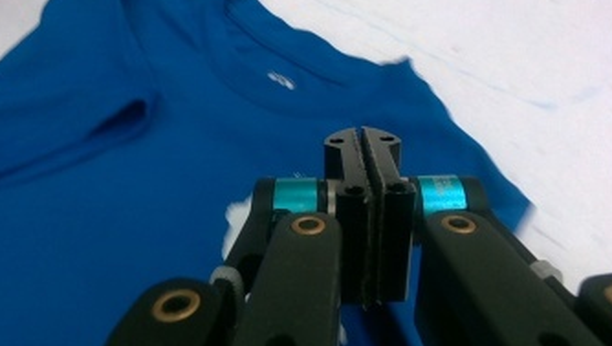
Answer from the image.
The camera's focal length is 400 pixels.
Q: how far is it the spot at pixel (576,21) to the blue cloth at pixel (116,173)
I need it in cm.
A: Roughly 27.5 cm.
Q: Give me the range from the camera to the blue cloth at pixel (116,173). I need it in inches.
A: Roughly 8.3 in.
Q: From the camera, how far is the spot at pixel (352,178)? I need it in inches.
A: Roughly 3.7 in.
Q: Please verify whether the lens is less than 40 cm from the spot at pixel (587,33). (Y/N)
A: Y.
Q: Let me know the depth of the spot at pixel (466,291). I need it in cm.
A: Roughly 5.8 cm.
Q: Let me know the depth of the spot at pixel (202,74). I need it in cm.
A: Roughly 23.2 cm.
